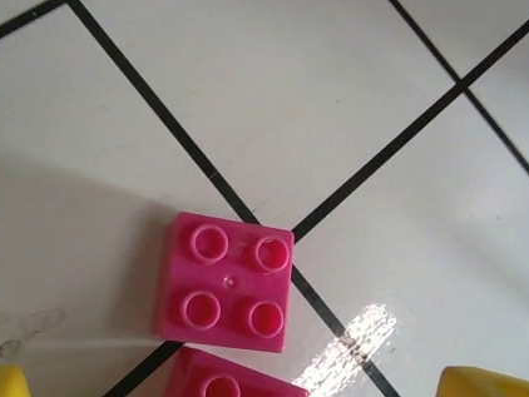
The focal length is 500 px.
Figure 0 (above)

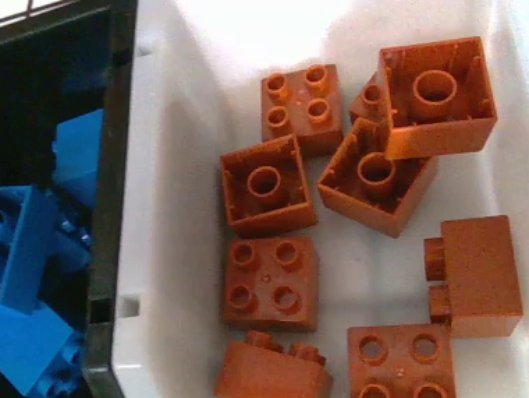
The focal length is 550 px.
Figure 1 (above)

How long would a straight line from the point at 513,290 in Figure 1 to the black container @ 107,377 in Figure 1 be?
around 118mm
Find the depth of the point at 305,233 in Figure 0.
around 154mm
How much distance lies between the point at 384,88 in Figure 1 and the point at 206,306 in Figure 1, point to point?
around 91mm
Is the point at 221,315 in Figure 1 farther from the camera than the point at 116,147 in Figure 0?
yes
